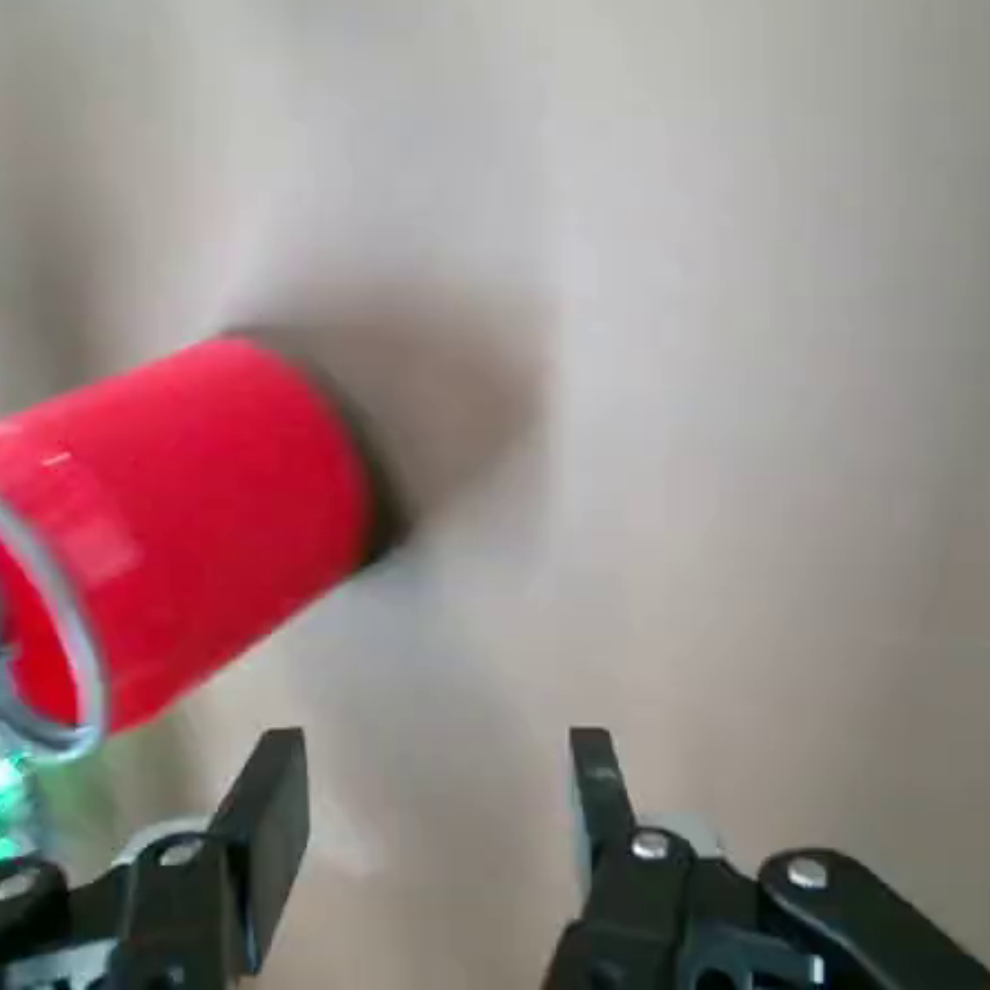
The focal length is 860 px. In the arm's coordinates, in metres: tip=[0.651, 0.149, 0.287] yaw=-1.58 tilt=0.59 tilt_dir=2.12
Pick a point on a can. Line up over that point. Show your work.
Can: at (185, 515)
Spot straight below the gripper: (789, 353)
Offset right in the image ≈ -0.255 m
Offset up in the image ≈ -0.084 m
Image right, in the arm's axes = (cos(yaw), sin(yaw)) = (cos(-1.58), sin(-1.58)) = (-0.009, -1.000)
Image up, in the arm's axes = (-sin(yaw), cos(yaw)) = (1.000, -0.009)
Move = offset right · image right + offset up · image up = -0.255 · (-0.009, -1.000) + (-0.084) · (1.000, -0.009) = (-0.082, 0.256) m
New position = tip + move = (0.651, 0.149) + (-0.082, 0.256) = (0.569, 0.405) m
Length of the move = √((-0.082)² + 0.256²) = 0.269 m
Lined up before the move (within 0.02 m)? 0.269 ≥ 0.02, so no
